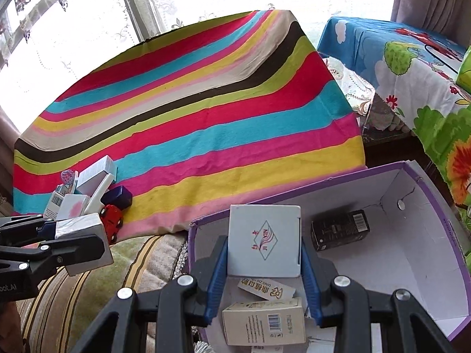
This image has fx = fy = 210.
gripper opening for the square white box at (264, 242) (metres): 0.039
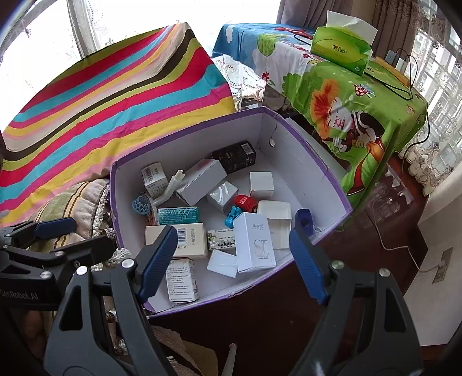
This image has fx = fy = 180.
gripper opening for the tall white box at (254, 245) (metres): 0.052
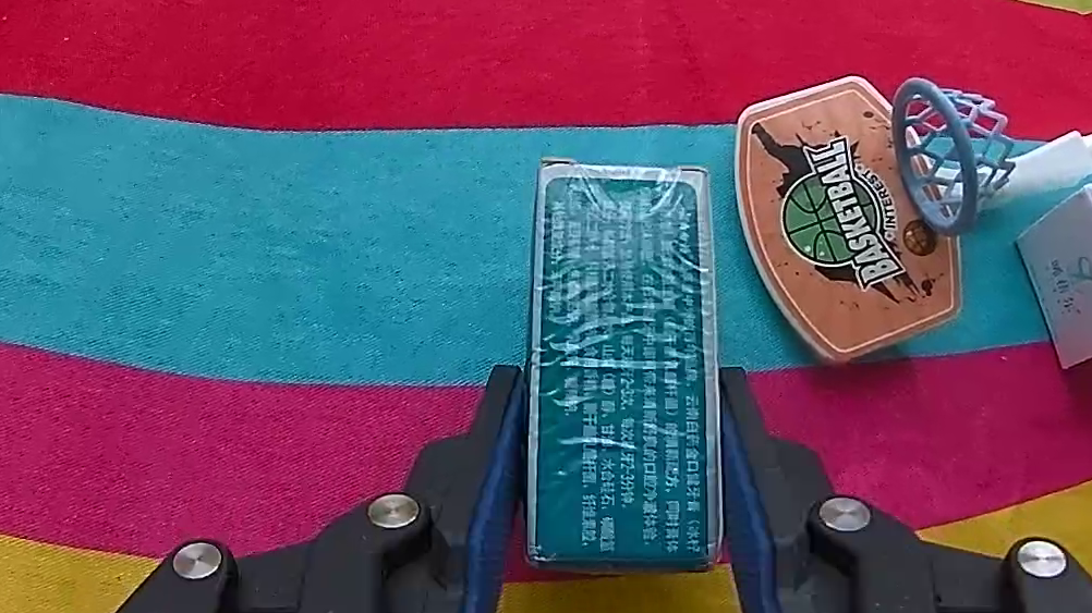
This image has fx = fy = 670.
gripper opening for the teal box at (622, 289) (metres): 0.029
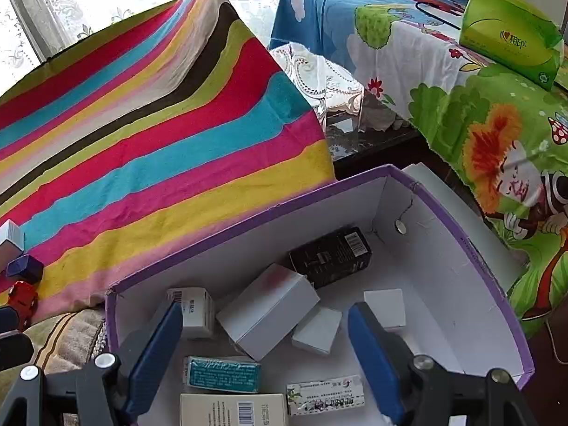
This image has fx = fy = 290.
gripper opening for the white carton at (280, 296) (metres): 0.086
